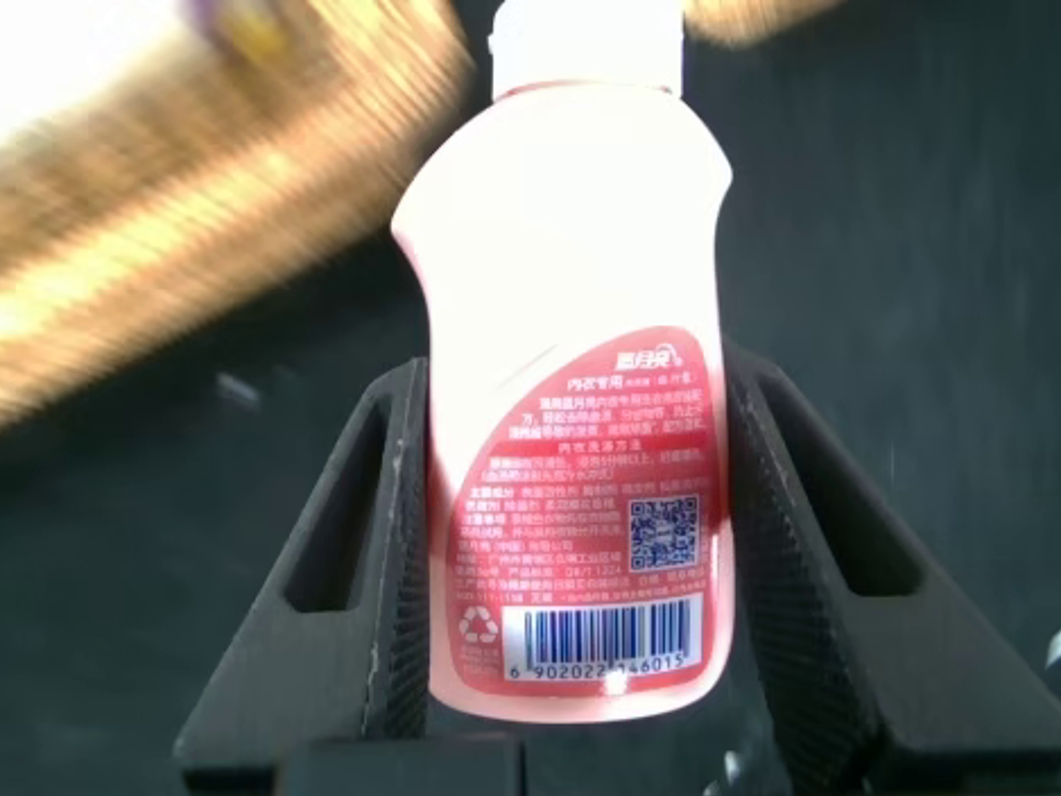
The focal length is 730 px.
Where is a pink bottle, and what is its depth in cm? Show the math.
Pixel: (555, 222)
Edges: (432, 363), (719, 359)
Span in the image = sqrt((719 - 432)^2 + (363 - 359)^2) = 287 px
True span: about 4.1 cm
Distance = focal length * true span / span in the image = 730 * 4.1 / 287 = 10.4 cm
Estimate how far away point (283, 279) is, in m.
0.221
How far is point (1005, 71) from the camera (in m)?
0.299
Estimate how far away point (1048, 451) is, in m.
0.291
